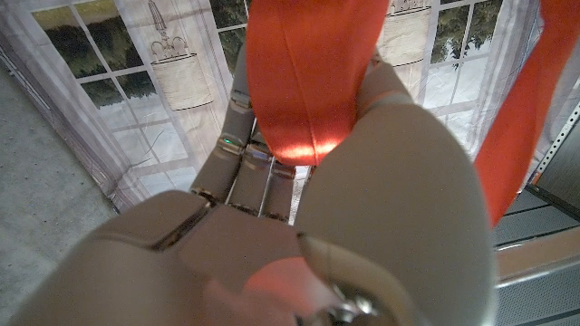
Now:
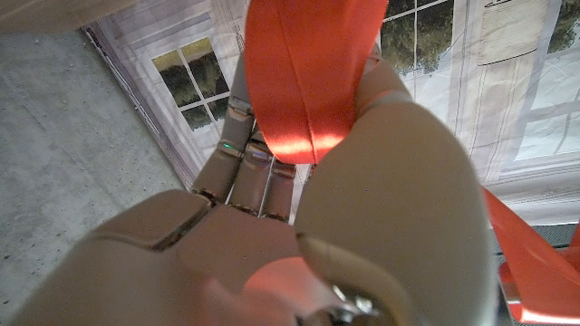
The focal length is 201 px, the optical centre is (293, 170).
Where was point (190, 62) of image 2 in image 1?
[90, 25]
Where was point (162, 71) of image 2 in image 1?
[49, 31]
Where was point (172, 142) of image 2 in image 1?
[70, 121]
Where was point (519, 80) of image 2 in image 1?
[412, 83]
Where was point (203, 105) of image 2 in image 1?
[110, 79]
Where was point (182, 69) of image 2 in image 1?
[78, 31]
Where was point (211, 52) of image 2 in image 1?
[117, 17]
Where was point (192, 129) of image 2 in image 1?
[97, 106]
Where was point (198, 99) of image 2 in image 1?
[104, 70]
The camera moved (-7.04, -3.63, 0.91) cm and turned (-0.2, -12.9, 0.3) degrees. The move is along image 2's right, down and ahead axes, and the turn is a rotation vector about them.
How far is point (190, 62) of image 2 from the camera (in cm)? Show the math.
Same point in image 1: (90, 25)
Lens distortion: small, but non-square pixels can throw off triangulation
Estimated depth ≈ 51.0 cm
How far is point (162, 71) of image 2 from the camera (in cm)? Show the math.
Same point in image 1: (49, 31)
Lens distortion: small, but non-square pixels can throw off triangulation
Estimated depth ≈ 52.4 cm
